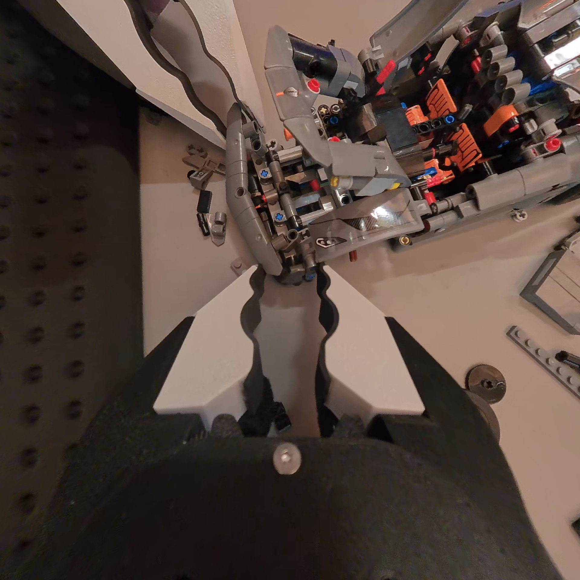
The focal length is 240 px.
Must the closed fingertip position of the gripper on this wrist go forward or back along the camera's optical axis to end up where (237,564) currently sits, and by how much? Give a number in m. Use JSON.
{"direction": "back", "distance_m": 0.115}

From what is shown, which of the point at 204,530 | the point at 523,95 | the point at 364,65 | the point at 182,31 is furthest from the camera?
the point at 182,31

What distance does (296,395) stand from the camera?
0.15 m

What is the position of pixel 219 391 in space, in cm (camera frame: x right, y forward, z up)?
(-1.9, 6.6, -2.8)

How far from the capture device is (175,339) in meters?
0.08

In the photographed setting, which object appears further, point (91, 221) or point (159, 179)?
point (159, 179)

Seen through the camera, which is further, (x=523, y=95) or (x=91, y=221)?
(x=91, y=221)

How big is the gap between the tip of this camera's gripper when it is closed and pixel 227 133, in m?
0.10

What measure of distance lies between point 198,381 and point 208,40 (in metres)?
0.17

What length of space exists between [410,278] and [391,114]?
10.0 centimetres

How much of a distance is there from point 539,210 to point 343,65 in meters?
0.17

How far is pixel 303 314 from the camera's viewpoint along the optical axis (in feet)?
0.54

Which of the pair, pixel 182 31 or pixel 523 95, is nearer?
pixel 523 95

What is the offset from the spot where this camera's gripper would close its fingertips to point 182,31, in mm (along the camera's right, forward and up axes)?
(-88, 46, 196)

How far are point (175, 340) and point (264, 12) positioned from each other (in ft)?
0.90

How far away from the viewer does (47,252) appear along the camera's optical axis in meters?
0.15

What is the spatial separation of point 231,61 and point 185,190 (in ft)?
0.27

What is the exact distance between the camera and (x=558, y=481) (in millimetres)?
147

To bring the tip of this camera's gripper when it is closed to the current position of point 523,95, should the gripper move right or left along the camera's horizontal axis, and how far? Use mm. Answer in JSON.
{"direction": "right", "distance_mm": 115}

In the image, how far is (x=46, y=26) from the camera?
11.5 cm

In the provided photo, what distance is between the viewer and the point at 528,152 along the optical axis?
128mm

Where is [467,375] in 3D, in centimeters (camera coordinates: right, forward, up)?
(11.4, 15.6, -5.5)

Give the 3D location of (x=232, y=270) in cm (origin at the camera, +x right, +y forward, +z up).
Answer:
(-4.0, 16.8, 1.3)

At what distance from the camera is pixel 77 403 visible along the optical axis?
13.4 cm

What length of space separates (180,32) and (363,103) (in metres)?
0.18

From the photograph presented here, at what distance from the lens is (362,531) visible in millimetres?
41

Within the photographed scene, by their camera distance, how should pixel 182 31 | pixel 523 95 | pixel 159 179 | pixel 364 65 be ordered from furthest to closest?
pixel 182 31
pixel 159 179
pixel 364 65
pixel 523 95
